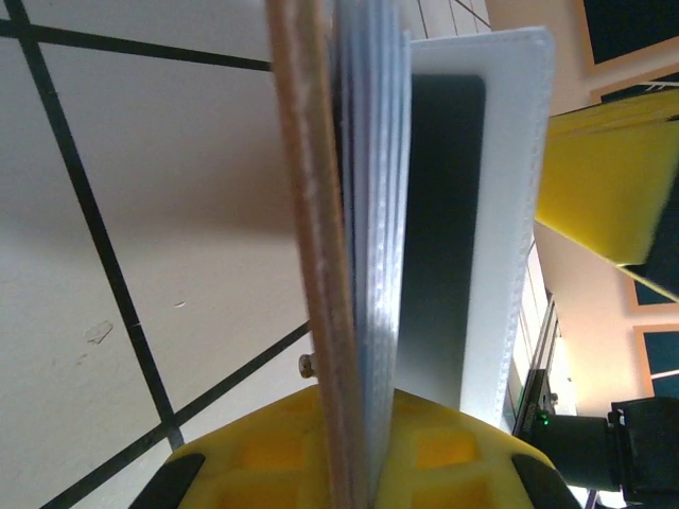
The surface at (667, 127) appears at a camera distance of 8.9 centimeters.
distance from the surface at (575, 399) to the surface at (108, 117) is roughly 79.7 centimeters
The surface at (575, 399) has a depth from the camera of 69.8 centimeters.
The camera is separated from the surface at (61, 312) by 9.3 centimeters.
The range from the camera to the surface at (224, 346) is 12.8 centimeters.
